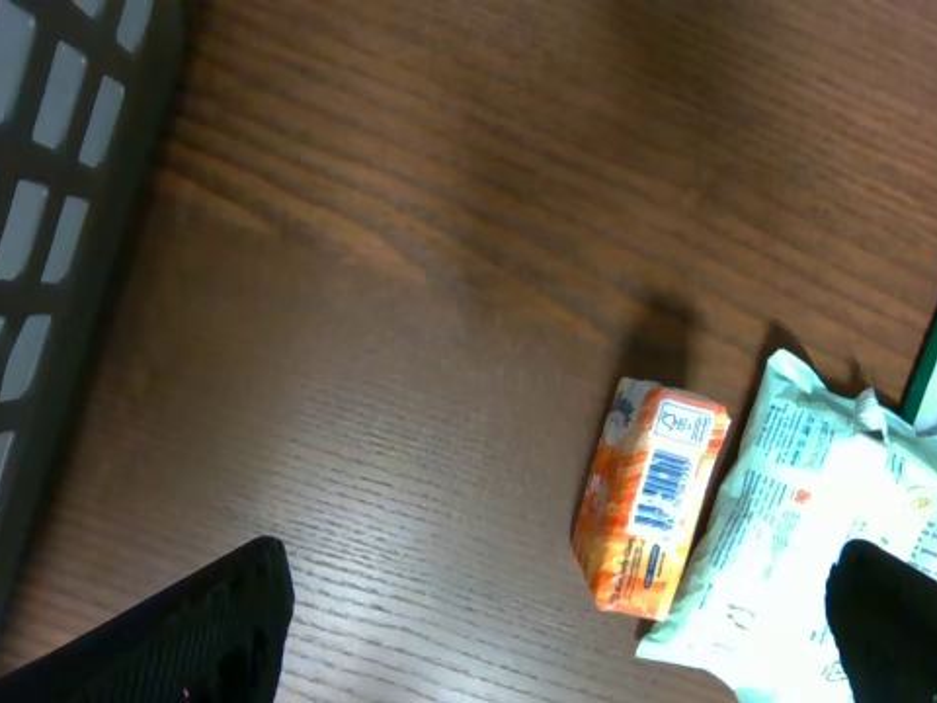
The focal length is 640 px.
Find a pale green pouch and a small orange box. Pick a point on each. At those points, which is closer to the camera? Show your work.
Pale green pouch: pixel (834, 481), depth ≈ 23.4 cm
Small orange box: pixel (664, 428), depth ≈ 20.3 cm
Compare the depths: 20.3 < 23.4
Closer to the camera: small orange box
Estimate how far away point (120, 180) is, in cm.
21.0
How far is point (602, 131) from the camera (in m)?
0.252
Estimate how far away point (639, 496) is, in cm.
20.4
